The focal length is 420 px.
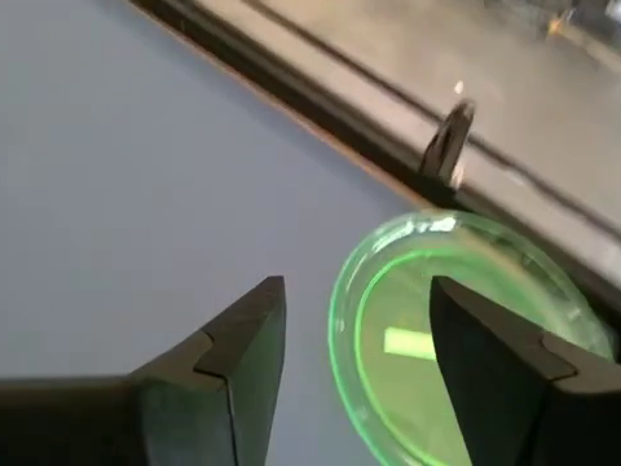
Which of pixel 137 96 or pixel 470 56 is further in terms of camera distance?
pixel 470 56

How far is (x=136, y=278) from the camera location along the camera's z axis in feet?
0.669

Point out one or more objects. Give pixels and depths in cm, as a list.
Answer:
- bright bar (408,342): 22.0 cm

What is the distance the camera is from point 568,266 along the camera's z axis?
0.262 metres

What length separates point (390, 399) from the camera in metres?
0.203

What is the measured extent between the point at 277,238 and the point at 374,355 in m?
0.081

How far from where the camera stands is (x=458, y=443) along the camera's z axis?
0.648ft

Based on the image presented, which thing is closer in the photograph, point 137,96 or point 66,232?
point 66,232

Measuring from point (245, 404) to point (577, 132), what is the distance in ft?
6.090

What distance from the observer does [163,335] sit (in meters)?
0.194

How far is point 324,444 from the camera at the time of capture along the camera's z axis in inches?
7.34

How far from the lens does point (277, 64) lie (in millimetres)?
303

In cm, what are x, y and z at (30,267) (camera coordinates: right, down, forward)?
(-12.9, 1.6, 19.5)

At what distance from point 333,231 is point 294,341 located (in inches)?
2.75

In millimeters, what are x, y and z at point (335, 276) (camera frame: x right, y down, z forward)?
(14, 24, 231)

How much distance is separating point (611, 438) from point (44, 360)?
198 millimetres

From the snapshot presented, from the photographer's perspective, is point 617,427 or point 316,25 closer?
point 617,427

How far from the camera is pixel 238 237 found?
22.9 centimetres
